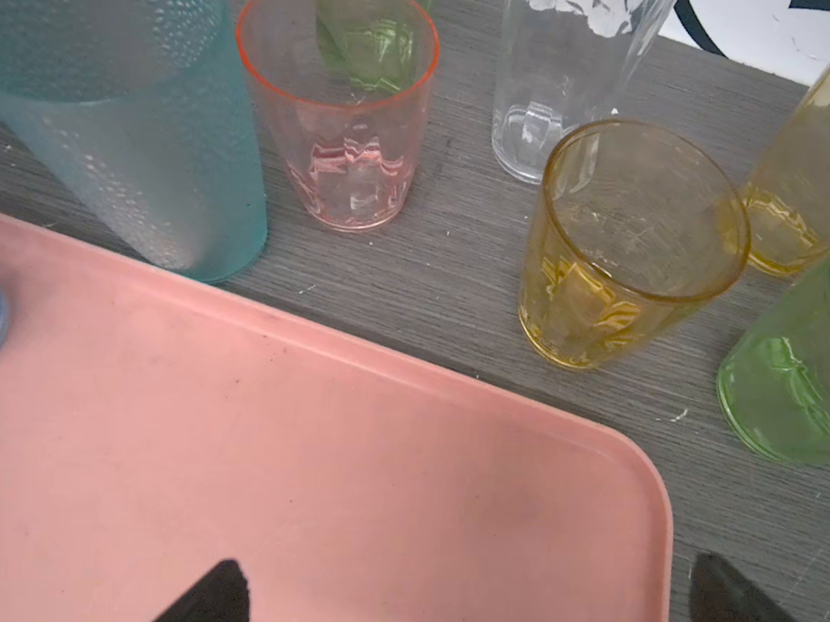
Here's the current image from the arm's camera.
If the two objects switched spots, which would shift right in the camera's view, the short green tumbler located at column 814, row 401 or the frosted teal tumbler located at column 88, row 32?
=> the frosted teal tumbler
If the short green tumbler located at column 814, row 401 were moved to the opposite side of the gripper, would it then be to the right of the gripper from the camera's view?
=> no
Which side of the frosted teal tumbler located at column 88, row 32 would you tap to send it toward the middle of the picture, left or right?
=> left
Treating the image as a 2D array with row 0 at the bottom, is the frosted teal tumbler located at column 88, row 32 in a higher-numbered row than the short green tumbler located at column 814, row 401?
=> yes
